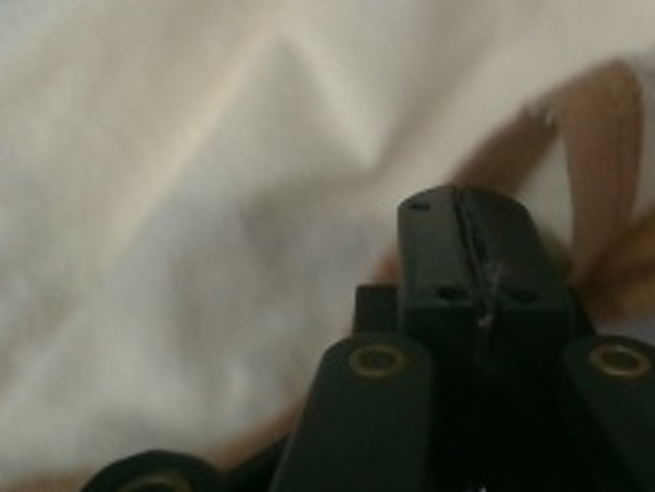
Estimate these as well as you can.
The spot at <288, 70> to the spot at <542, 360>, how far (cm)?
5.3 cm
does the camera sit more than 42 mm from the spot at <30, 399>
yes
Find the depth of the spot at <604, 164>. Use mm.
88 mm
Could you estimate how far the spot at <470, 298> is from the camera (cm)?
7.7 cm
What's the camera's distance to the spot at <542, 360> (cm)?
7.5 cm
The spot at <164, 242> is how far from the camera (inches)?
3.7 in
